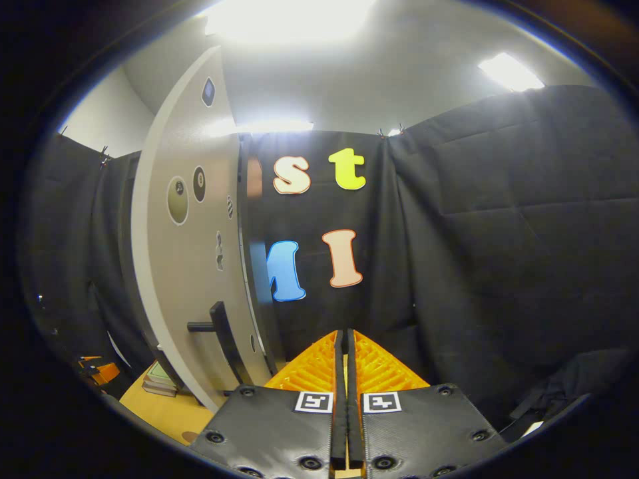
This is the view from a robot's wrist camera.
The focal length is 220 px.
The camera's distance to pixel (381, 125) is greater than its distance to pixel (413, 396) by 49.6 inches.
Measured point to point, pixel (381, 125) and pixel (337, 285) are 51.4 inches apart.
The picture puts pixel (337, 285) at a depth of 38.7 inches.
Pixel (376, 148) sits deeper in the scene than pixel (402, 394), by 44.9 inches.
Pixel (413, 396) and pixel (402, 394) are 0.2 inches apart.
Comparing how far pixel (500, 341) and pixel (469, 108) are from the camera, the nearer is pixel (500, 341).
